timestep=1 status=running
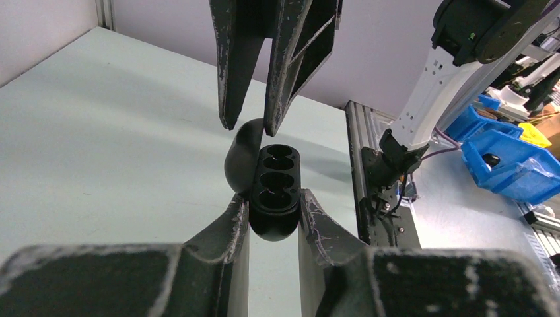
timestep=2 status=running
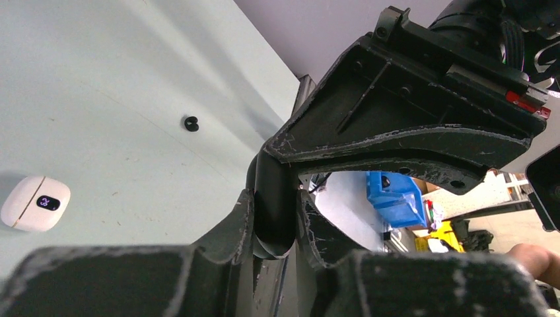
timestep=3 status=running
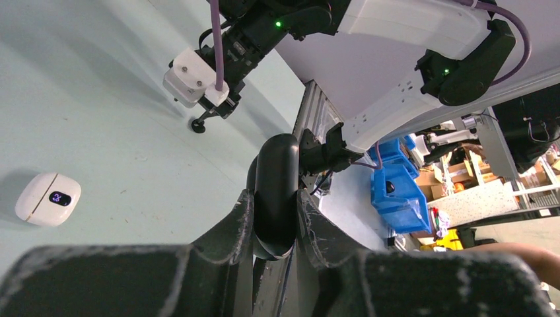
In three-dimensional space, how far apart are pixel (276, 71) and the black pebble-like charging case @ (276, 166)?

64.4 cm

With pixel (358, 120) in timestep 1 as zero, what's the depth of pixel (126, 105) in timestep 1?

-24.3 cm

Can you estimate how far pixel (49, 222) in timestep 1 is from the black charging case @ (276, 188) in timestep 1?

41.3 cm

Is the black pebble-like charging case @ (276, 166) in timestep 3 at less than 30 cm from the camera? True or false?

true

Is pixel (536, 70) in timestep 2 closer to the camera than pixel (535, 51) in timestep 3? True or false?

true

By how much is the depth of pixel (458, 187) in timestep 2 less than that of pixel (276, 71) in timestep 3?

57.1 cm

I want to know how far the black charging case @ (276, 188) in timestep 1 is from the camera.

13.5 cm

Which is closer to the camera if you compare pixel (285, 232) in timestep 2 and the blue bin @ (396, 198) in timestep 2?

pixel (285, 232) in timestep 2

